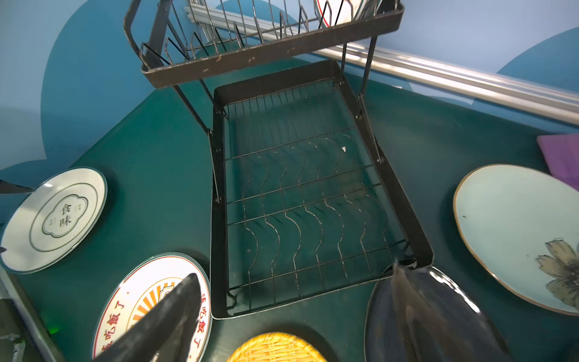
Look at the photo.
Input: Which way should the navy plate at pixel x=381, y=316 slide to get farther from the centre of the photo, right or left?
Output: right
Input: A puck slides from the navy plate at pixel x=381, y=316 horizontally toward the left border of the image. Will it go over the image's central vertical line?
Output: yes
